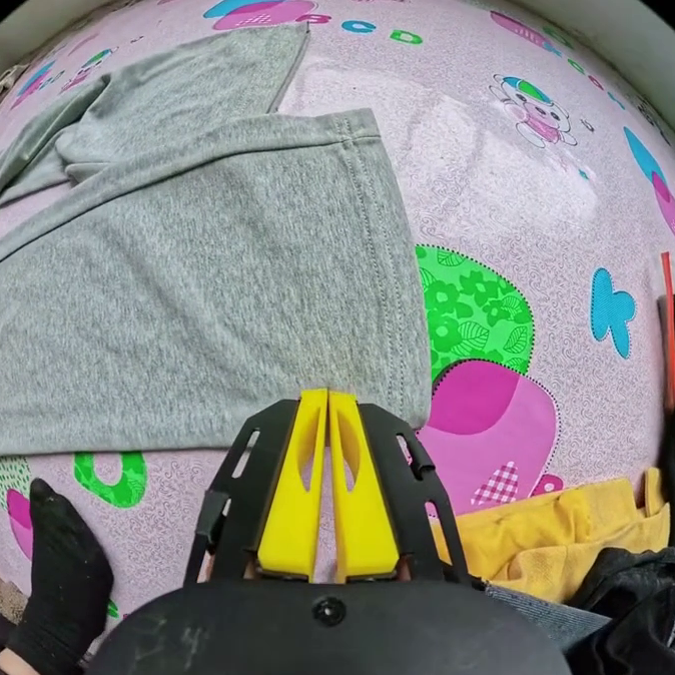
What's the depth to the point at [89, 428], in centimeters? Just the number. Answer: 14.2
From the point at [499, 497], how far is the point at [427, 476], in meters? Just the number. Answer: 0.133
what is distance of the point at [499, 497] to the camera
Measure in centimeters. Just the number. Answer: 15.4
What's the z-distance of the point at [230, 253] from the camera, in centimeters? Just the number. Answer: 15.5
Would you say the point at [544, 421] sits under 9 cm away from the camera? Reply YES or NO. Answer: NO
